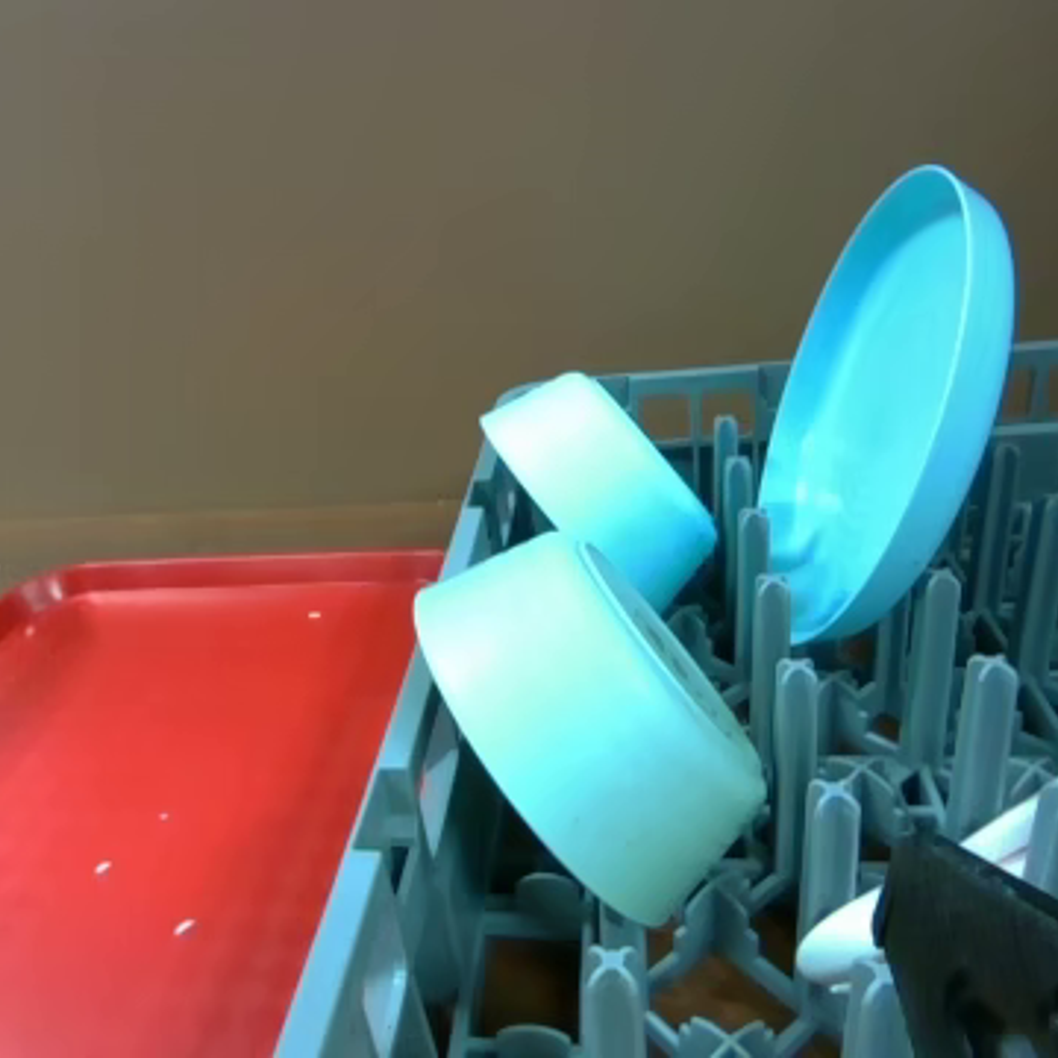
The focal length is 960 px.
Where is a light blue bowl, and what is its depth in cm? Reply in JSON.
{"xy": [897, 371], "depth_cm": 39.1}
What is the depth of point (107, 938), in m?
0.337
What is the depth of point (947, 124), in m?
0.515
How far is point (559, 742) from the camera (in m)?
0.234
